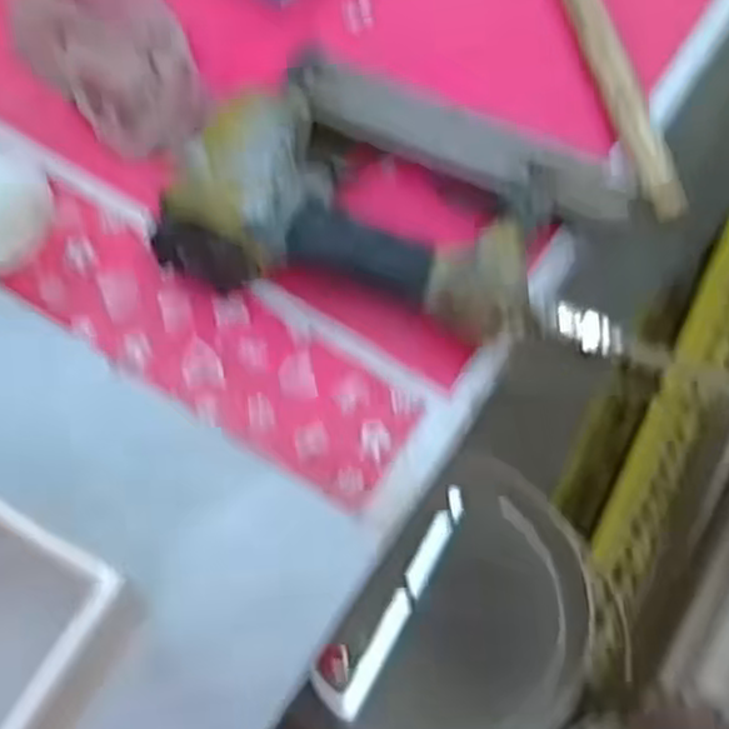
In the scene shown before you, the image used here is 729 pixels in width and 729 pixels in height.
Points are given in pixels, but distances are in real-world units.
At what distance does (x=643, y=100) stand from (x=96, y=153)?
332mm

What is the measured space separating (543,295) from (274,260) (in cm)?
15.7

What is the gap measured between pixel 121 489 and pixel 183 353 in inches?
3.29

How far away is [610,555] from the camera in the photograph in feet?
2.86

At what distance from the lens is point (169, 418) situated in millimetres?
488

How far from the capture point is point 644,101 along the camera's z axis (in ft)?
1.92

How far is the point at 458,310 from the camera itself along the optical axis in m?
0.48

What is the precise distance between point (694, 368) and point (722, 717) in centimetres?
45.6

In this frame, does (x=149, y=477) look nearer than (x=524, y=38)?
Yes

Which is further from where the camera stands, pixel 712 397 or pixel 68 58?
pixel 712 397

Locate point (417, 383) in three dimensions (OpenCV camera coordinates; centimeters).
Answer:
(2.8, 1.0, 50.3)

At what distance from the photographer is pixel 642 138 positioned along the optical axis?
56.4 centimetres

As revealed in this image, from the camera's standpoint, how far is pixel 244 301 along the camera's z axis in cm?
51.5

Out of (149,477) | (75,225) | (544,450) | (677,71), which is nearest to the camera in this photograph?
(149,477)

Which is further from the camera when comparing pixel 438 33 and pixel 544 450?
pixel 544 450

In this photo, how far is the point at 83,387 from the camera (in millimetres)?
491

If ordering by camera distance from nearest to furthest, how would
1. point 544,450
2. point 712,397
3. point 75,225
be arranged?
point 75,225 → point 712,397 → point 544,450

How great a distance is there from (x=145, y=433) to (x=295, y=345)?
93 mm

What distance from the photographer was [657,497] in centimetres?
89.3

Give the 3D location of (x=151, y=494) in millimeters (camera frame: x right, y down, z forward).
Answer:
(-108, 66, 465)

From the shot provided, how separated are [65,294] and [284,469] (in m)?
0.16

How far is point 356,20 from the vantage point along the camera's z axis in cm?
60.5

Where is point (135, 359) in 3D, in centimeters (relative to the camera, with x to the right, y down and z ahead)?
(-12.4, -0.3, 50.1)
